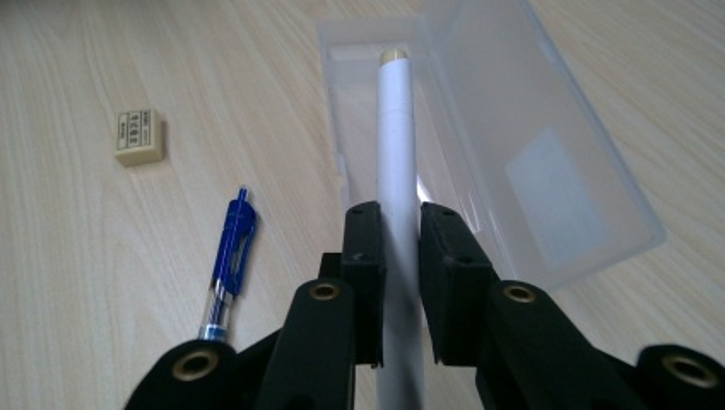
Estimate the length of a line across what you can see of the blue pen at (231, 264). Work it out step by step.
True size ≈ 1.4 cm
Edge pixels: (215, 261), (243, 267)
Size in the image = √((243 − 215)² + (267 − 261)²) = 29 px
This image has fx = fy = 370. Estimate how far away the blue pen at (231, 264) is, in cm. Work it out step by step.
Depth = focal length × true size / size in the image = 370 × 1.4 / 29 = 17.9 cm
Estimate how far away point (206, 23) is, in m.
0.282
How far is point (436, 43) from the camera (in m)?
0.245
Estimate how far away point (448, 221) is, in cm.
8.4
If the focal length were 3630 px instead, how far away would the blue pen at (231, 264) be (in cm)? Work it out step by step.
Depth = focal length × true size / size in the image = 3630 × 1.4 / 29 = 175.2 cm
